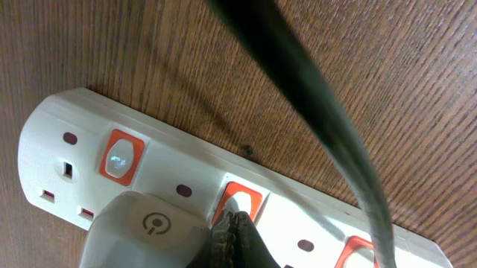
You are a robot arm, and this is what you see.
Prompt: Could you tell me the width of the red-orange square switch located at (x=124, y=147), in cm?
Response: 1.6 cm wide.

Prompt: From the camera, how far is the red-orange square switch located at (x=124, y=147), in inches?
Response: It's roughly 4.0 in from the lens.

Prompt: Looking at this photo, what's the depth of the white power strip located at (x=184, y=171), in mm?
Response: 100 mm from the camera.

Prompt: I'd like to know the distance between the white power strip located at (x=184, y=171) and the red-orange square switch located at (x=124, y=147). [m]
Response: Looks like 0.027 m.

